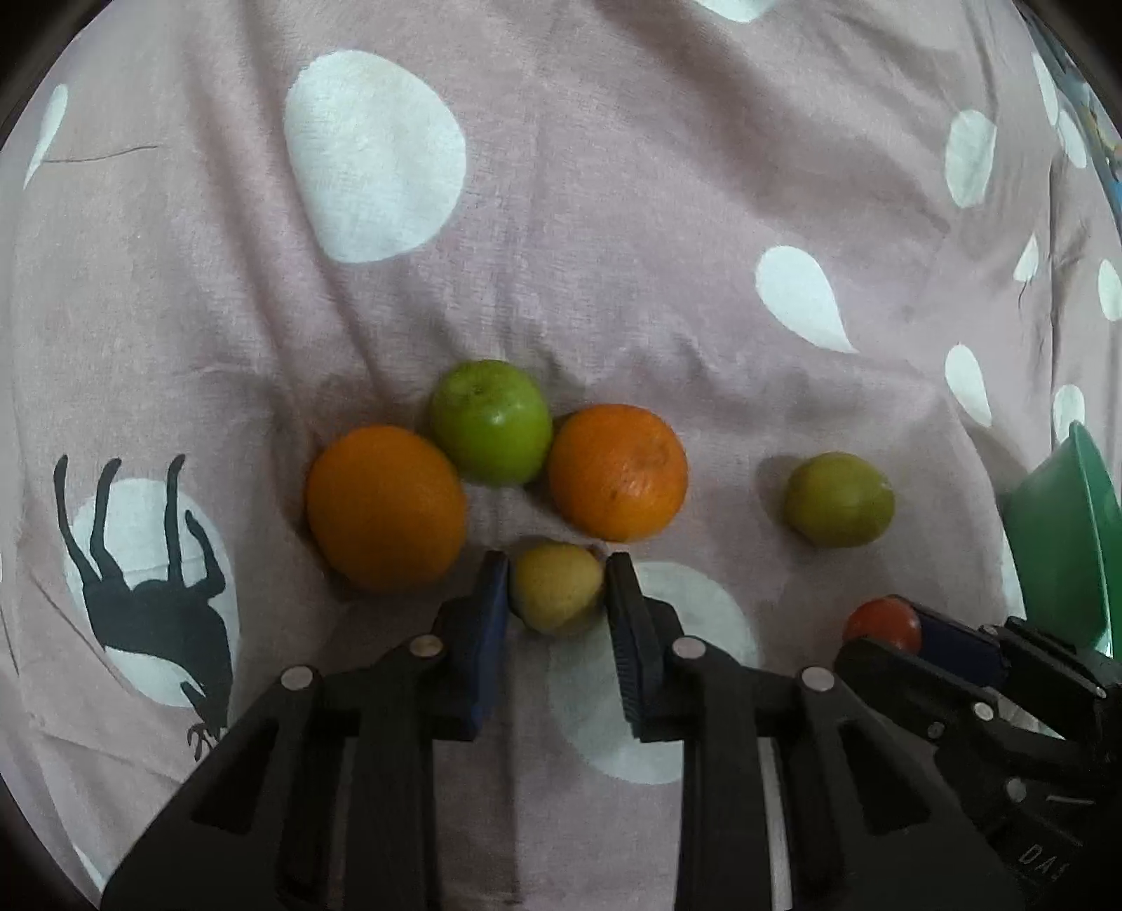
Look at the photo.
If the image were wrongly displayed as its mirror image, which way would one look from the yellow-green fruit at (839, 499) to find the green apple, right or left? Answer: right
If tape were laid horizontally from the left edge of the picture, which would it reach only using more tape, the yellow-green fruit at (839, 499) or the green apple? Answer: the yellow-green fruit
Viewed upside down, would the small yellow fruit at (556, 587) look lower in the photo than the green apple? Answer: no
